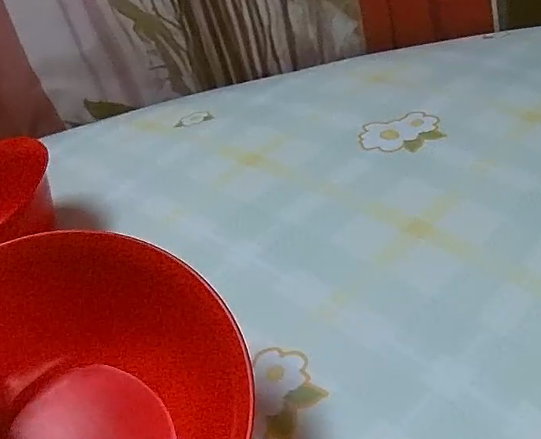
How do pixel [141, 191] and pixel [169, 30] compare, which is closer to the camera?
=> Pixel [141, 191]
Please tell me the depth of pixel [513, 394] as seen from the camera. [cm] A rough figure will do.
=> 18cm
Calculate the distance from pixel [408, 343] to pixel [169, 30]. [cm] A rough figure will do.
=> 36cm
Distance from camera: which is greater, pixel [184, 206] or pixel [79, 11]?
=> Pixel [79, 11]
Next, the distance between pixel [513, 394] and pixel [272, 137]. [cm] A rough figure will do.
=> 21cm
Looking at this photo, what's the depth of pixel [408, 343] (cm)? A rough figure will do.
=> 21cm
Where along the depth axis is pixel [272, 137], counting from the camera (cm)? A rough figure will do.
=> 35cm
